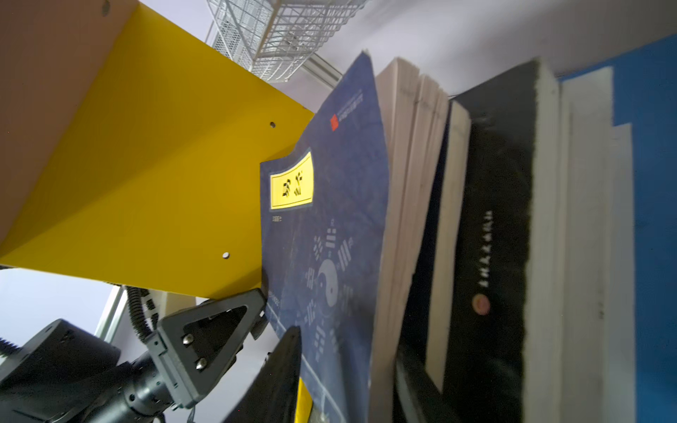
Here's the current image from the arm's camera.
What is the distance between the camera and point (131, 56) in centimeters? Round it.
About 19cm
How far is point (595, 320) to point (361, 176) in centimeters? Round it.
About 9cm
From where the camera stands, is point (136, 314) or point (595, 320) closer?
Point (595, 320)
